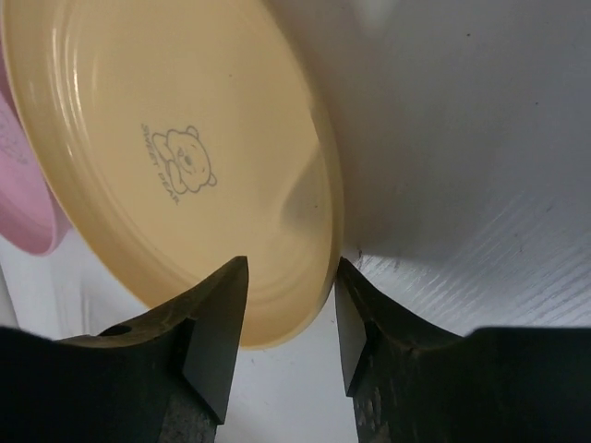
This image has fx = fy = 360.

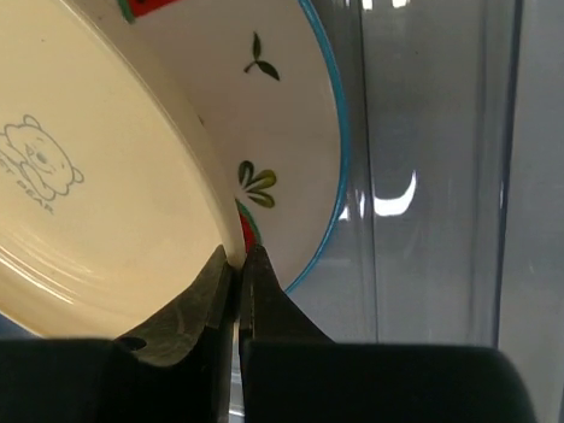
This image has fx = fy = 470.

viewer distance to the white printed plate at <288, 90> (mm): 182
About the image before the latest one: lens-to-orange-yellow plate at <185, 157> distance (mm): 178
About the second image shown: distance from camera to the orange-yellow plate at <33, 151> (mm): 169
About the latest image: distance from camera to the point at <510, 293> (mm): 197
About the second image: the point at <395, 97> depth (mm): 175
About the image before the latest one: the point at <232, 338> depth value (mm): 118
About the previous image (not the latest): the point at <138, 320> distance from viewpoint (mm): 83
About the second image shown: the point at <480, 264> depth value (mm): 195
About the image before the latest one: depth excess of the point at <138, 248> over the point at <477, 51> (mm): 133
